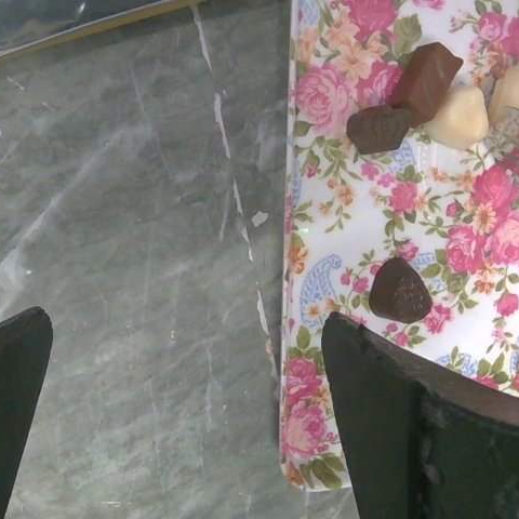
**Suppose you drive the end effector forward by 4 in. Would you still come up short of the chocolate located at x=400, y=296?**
No.

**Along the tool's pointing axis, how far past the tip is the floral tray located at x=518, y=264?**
3.6 in.

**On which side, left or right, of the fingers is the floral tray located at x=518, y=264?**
Right.

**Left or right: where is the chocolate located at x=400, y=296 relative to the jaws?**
Right.

